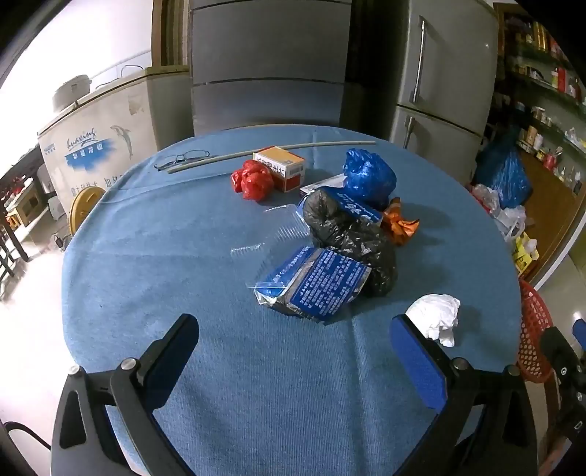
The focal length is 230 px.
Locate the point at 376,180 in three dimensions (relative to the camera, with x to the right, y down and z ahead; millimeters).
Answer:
(104, -85, 252)

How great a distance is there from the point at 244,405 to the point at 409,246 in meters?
0.265

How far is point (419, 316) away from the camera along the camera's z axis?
170mm

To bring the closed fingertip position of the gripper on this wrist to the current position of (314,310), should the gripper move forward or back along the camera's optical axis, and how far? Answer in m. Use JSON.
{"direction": "forward", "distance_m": 0.061}

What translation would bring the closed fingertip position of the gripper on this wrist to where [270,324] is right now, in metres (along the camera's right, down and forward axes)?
(-0.019, 0.032, 0.064)

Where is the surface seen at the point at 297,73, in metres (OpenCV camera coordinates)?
(0.018, -0.622, 0.607)

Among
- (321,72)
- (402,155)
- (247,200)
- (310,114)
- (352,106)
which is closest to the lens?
(247,200)

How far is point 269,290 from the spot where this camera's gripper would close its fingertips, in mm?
78

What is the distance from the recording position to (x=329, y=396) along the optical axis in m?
0.149

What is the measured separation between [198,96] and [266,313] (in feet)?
2.806

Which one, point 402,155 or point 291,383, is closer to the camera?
point 291,383

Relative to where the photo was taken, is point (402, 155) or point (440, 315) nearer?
point (440, 315)

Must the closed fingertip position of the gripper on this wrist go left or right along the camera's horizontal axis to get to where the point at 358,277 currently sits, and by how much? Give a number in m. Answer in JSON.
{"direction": "right", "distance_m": 0.060}

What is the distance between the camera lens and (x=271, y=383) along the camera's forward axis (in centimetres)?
15.6

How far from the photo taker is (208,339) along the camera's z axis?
0.179 m

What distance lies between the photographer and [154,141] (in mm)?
819

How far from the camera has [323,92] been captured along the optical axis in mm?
660

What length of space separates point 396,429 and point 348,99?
160.9 centimetres

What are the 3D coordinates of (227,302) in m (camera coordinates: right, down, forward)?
(-0.063, 0.051, 0.208)

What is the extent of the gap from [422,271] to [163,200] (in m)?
0.405

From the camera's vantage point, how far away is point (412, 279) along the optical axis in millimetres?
233

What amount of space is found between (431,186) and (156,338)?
0.553 meters

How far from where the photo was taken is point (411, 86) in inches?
23.77

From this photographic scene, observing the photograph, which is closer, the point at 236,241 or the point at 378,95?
the point at 236,241

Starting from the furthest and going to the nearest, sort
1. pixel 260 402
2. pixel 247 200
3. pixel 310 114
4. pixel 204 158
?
pixel 310 114 → pixel 204 158 → pixel 247 200 → pixel 260 402

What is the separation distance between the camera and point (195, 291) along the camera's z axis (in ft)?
0.704

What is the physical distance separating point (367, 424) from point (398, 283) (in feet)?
0.501
